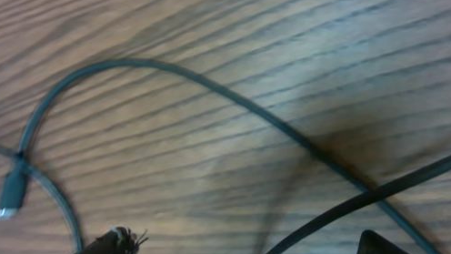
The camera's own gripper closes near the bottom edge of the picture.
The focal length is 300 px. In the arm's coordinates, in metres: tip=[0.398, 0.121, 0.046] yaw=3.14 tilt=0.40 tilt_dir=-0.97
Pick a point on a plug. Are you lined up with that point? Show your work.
Plug: at (14, 187)
Going straight down, the gripper lands at: (275, 196)
Error right in the picture ≈ -0.170 m
Error up in the picture ≈ -0.008 m, after correcting for the viewing angle (in raw pixels, the point is above the landing spot)
Picture right, in the arm's axes = (cos(yaw), sin(yaw)) = (cos(3.14), sin(3.14)) = (-1.000, 0.002)
Picture up, in the arm's axes = (-sin(yaw), cos(yaw)) = (-0.002, -1.000)
Move = error right × picture right + error up × picture up = -0.170 × (-1.000, 0.002) + (-0.008) × (-0.002, -1.000) = (0.170, 0.008) m
Goal = tip + move = (0.398, 0.121) + (0.170, 0.008) = (0.568, 0.129) m
Distance to move = √(0.170² + 0.008²) = 0.170 m
Lined up (within 0.02 m)? 0.170 ≥ 0.02, so no
